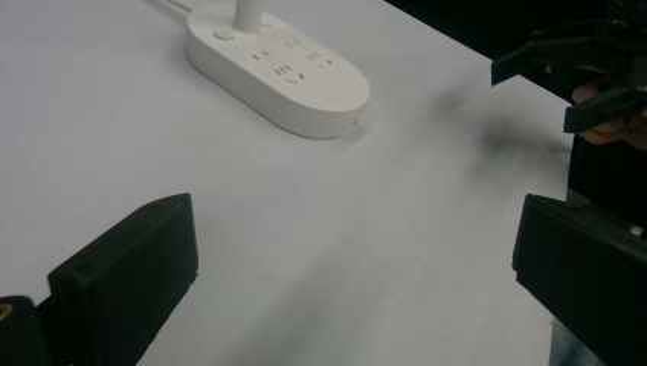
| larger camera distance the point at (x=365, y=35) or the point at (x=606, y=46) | The point at (x=365, y=35). |
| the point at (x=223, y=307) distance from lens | 0.17 metres. |
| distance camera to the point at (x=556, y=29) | 0.30 metres. |
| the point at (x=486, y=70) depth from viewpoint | 0.47 metres. |
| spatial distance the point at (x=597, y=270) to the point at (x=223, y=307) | 0.15 metres. |
